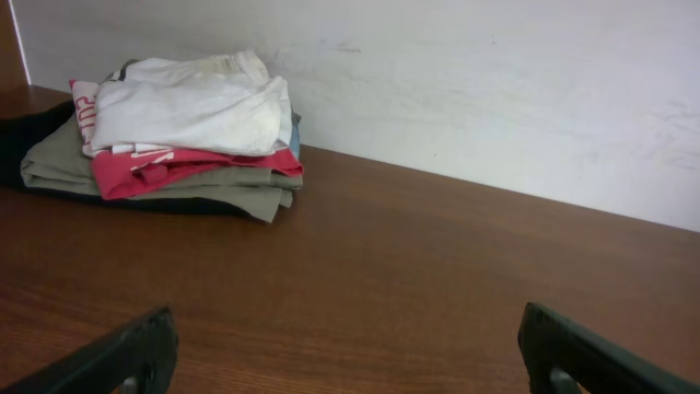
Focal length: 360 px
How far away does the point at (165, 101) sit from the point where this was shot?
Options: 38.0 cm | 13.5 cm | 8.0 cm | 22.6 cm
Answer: 38.0 cm
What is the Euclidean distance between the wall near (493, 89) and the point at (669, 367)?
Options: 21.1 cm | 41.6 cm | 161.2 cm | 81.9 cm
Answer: 41.6 cm
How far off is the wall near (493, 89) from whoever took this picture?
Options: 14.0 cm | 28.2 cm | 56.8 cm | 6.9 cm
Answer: 56.8 cm
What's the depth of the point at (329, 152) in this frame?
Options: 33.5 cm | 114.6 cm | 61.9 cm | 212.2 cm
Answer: 61.9 cm
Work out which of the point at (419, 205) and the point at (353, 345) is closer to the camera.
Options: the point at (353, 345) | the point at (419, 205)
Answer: the point at (353, 345)
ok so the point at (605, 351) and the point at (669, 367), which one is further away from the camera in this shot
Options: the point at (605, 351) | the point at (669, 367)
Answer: the point at (669, 367)
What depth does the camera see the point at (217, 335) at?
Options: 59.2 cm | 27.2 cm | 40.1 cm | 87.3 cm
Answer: 27.2 cm
